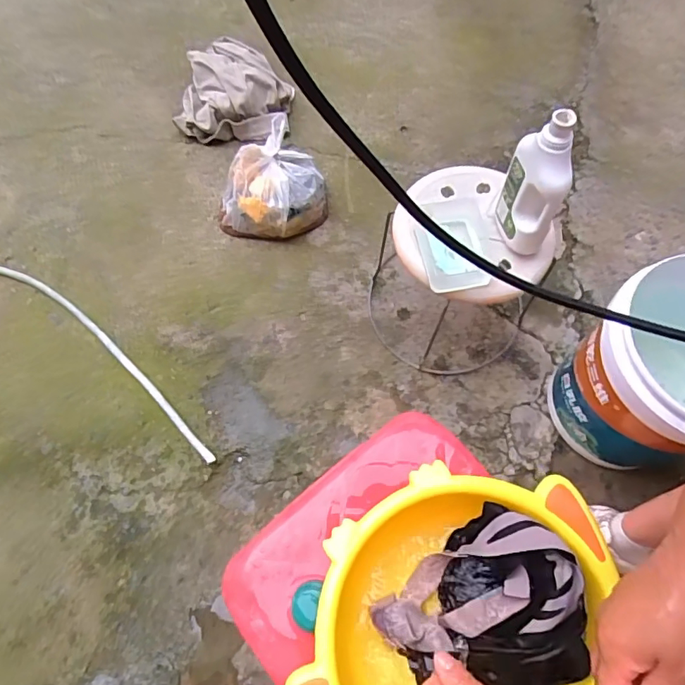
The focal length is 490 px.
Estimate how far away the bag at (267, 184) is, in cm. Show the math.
Opposite edges: (276, 113), (276, 240)
Actual size ≈ 31.5 cm
Size in pixels = 240 - 113 = 127 px
Distance from the camera = focal length · actual size / size in pixels = 490 · 31.5 / 127 = 121.5 cm
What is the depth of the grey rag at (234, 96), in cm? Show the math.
Opposite edges: (183, 93), (295, 93)
Actual size ≈ 30.9 cm
Size in pixels = 295 - 183 = 112 px
Distance from the camera = focal length · actual size / size in pixels = 490 · 30.9 / 112 = 135.2 cm
